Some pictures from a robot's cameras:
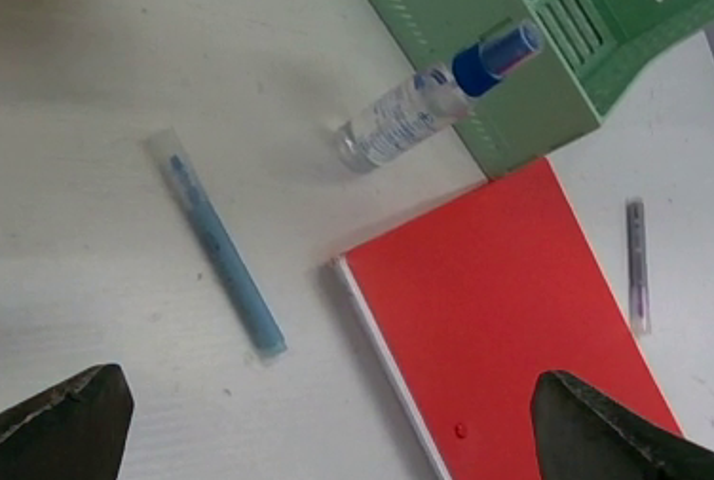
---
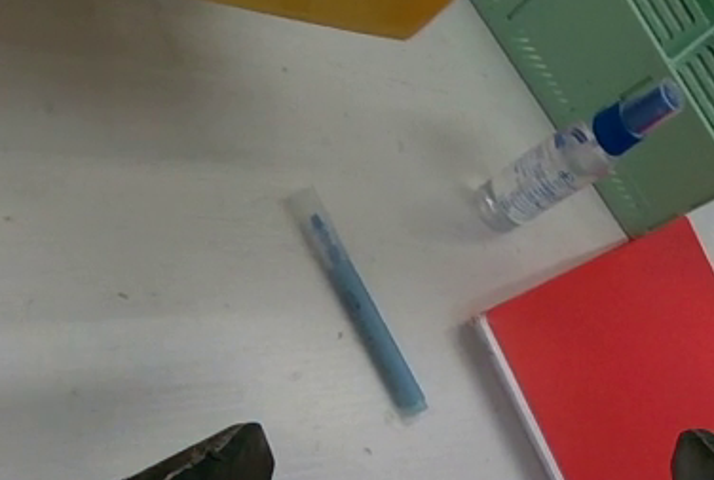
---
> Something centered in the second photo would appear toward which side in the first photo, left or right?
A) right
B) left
B) left
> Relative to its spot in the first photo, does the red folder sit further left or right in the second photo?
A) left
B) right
B) right
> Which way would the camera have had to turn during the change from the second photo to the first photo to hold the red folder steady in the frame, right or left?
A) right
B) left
B) left
